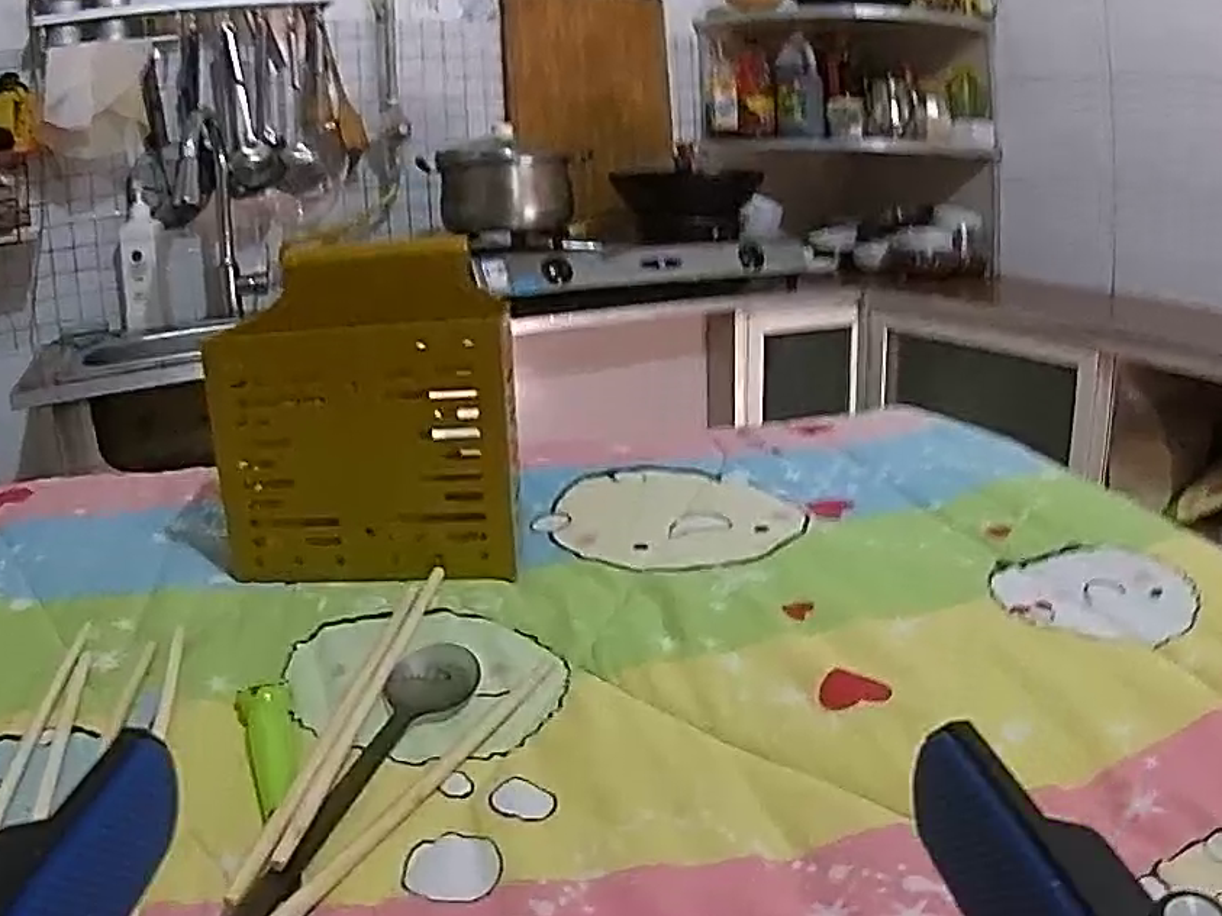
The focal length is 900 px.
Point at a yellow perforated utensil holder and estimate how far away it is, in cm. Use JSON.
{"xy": [366, 452], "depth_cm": 43.1}
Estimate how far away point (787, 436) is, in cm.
60.8
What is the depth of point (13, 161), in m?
1.406
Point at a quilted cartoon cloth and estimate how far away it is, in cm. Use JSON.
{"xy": [974, 677], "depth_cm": 29.8}
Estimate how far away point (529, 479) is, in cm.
55.7
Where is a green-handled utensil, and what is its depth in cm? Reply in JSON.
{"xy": [267, 750], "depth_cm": 29.3}
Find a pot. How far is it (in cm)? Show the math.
Position in the image: (503, 187)
Endpoints: (439, 195), (570, 182)
Size in pixels = sqrt((570 - 439)^2 + (195 - 182)^2) = 132 px
Real size: about 23.5 cm
Distance from the camera = focal length * real size / size in pixels = 900 * 23.5 / 132 = 160.2 cm
